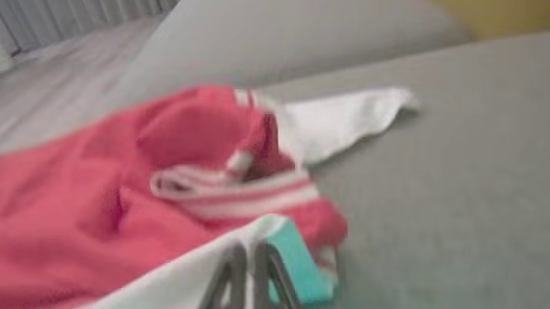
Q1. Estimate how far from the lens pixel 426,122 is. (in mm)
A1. 254 mm

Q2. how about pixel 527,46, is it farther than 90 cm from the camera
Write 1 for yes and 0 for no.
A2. 0

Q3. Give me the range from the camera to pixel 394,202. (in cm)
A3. 19.4 cm

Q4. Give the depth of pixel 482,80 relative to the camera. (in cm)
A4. 29.8 cm

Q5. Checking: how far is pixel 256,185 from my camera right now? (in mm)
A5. 176 mm

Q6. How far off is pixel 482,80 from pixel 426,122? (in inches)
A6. 3.0 in

